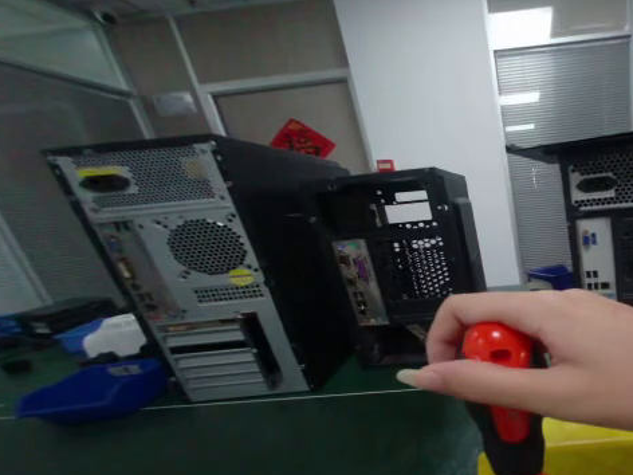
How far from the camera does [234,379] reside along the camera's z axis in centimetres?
63.6

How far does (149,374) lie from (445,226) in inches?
19.04

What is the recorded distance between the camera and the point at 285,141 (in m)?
3.738

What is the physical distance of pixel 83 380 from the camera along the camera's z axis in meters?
0.782

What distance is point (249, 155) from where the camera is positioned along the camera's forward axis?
677 millimetres

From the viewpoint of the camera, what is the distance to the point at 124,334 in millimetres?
1039

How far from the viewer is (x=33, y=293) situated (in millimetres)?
3574

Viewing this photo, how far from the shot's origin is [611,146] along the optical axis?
1.400ft

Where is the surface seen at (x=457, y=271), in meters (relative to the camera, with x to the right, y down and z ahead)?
(0.179, 0.055, 0.554)

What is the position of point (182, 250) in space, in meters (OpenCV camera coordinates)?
(-0.143, 0.026, 0.619)

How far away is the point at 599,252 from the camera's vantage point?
452 millimetres

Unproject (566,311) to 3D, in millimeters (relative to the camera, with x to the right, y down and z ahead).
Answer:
(76, 29, 116)

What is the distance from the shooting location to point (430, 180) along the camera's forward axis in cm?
53.5

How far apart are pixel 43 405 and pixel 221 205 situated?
1.498ft
